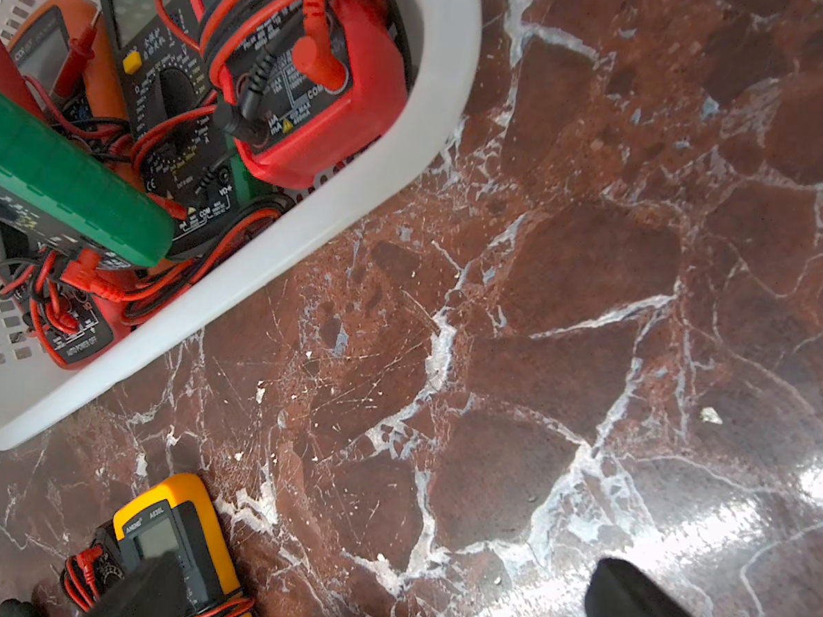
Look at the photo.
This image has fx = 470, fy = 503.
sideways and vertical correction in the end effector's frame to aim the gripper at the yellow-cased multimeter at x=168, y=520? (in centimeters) The gripper should go 14.9 centimeters left and 17.7 centimeters down.
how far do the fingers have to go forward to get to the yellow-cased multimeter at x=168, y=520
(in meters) 0.164 meters.
